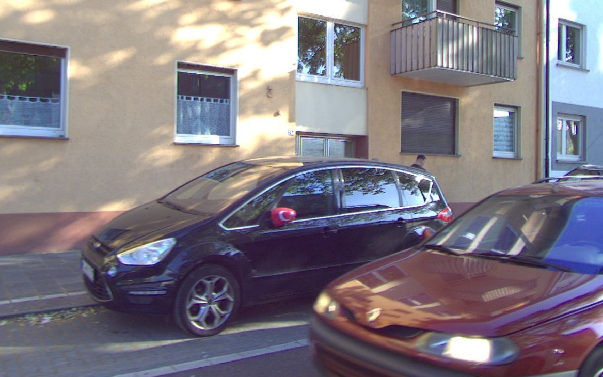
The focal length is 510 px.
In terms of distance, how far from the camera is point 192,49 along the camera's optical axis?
9.21 metres

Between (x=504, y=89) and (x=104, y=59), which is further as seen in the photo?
(x=504, y=89)

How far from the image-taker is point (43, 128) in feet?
25.9

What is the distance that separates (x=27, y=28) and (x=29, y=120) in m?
1.41

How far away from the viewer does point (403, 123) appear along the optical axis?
12.7m

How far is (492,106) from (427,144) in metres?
3.03

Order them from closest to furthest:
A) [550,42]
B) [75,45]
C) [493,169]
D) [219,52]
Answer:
[75,45] < [219,52] < [493,169] < [550,42]

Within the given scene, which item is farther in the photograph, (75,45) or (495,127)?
(495,127)

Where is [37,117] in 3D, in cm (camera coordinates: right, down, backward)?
(-432, -111, -788)

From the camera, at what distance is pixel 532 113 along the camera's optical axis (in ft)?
51.5

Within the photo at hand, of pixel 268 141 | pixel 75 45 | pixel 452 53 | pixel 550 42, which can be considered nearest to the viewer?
pixel 75 45

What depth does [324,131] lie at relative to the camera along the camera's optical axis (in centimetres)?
1164

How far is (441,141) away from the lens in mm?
13624

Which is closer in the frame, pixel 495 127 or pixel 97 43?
pixel 97 43

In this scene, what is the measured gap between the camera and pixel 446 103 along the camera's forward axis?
13.6 meters

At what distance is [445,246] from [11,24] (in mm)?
7098

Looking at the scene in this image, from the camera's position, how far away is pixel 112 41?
27.2ft

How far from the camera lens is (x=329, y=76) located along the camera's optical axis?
1135cm

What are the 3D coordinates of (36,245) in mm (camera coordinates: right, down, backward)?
(-4211, 873, -7748)

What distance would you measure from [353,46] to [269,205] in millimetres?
7990

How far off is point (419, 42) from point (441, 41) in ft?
1.47

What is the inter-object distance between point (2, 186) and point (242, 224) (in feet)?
15.7

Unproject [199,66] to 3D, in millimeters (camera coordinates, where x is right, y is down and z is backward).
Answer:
(-1947, -2229, -9451)
